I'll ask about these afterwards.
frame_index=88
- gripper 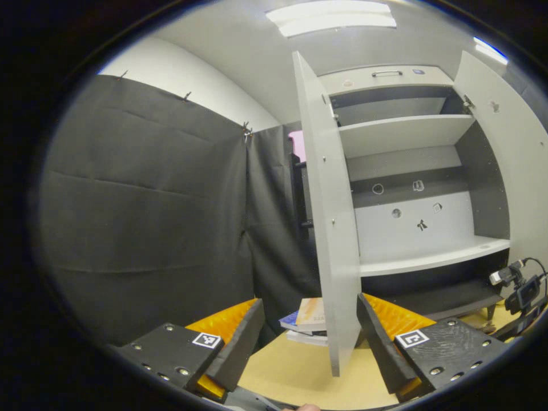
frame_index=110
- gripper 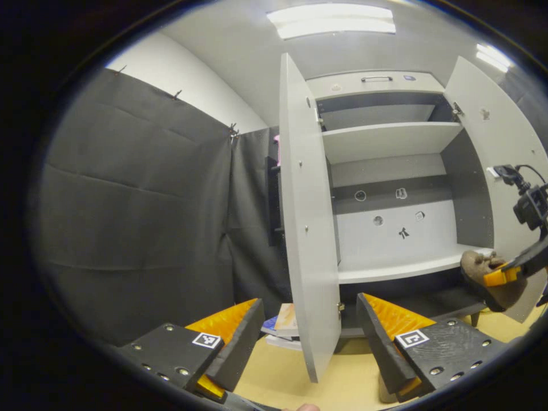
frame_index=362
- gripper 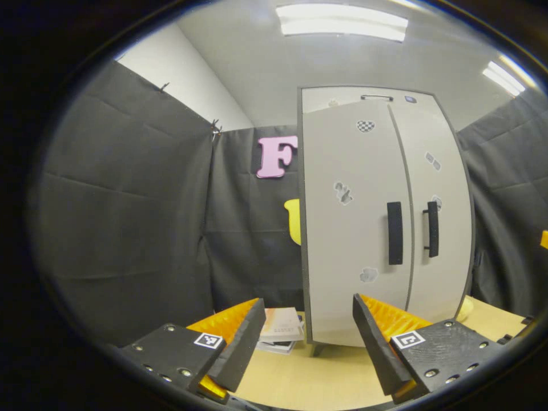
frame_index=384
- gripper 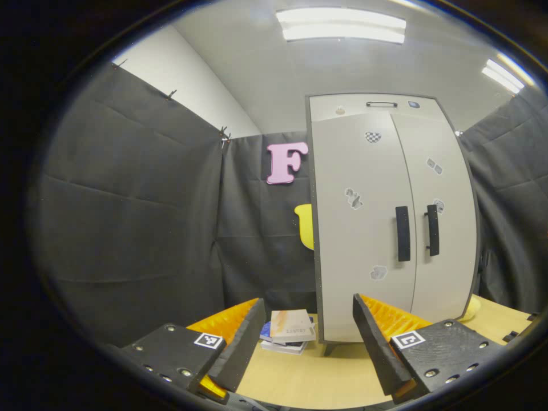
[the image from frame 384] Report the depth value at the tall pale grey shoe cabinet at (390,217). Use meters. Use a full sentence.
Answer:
The distance between the lens and the tall pale grey shoe cabinet at (390,217) is 0.39 meters.
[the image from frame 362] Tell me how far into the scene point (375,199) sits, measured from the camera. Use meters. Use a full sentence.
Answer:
The distance from the camera to point (375,199) is 0.38 meters.
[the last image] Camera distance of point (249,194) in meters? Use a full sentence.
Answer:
The picture puts point (249,194) at a depth of 1.27 meters.
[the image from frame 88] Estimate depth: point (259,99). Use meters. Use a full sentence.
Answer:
Point (259,99) sits 2.36 meters from the camera.
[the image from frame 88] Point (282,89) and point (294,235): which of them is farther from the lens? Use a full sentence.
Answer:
Comparing how far point (282,89) and point (294,235) are from the camera, the farther is point (282,89).
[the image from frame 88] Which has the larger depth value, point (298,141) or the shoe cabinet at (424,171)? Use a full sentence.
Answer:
Of point (298,141) and the shoe cabinet at (424,171), the one with the larger depth is point (298,141).
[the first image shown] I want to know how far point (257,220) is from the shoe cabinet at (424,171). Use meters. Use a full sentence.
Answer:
The straight-line distance between point (257,220) and the shoe cabinet at (424,171) is 1.04 meters.
